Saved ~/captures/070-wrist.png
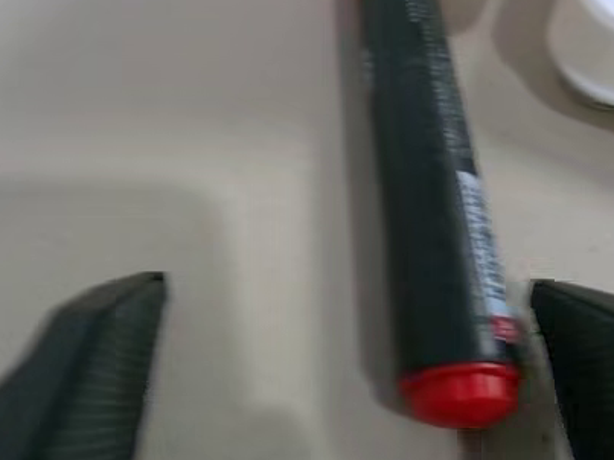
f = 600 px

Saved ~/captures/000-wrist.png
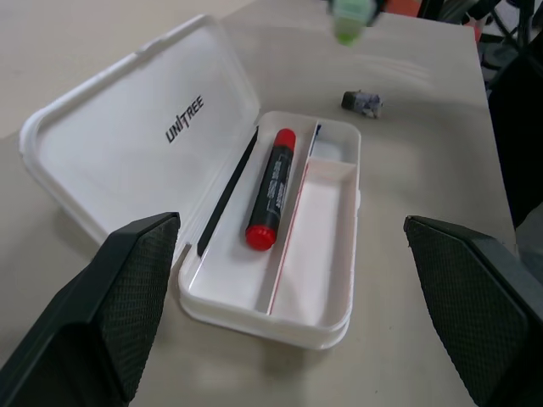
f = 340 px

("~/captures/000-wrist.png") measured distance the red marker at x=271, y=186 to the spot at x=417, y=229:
12.9 cm
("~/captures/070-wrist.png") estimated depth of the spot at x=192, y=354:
9.6 cm
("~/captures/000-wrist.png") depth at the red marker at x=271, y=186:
21.8 cm
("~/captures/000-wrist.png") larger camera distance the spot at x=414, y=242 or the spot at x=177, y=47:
the spot at x=177, y=47
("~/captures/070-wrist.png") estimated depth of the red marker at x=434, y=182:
10.0 cm
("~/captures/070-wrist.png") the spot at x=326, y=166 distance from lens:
11.5 cm
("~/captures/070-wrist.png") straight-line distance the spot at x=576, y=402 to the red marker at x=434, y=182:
4.0 cm
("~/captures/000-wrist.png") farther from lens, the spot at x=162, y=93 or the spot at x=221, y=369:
the spot at x=162, y=93
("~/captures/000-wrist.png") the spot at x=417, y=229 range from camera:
9.8 cm
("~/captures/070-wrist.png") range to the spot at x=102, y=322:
7.6 cm
